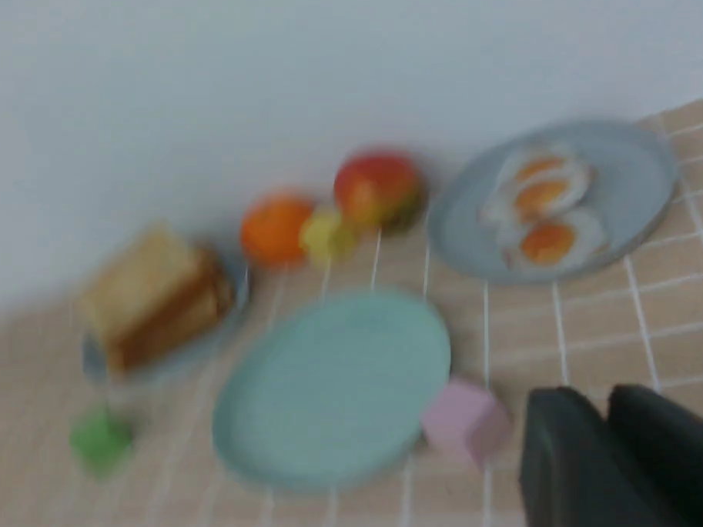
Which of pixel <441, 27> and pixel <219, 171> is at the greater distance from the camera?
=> Pixel <219, 171>
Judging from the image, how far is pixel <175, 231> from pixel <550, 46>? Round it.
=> 42 centimeters
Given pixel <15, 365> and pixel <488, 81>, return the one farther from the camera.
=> Pixel <15, 365>
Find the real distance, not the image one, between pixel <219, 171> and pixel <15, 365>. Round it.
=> 32 centimeters
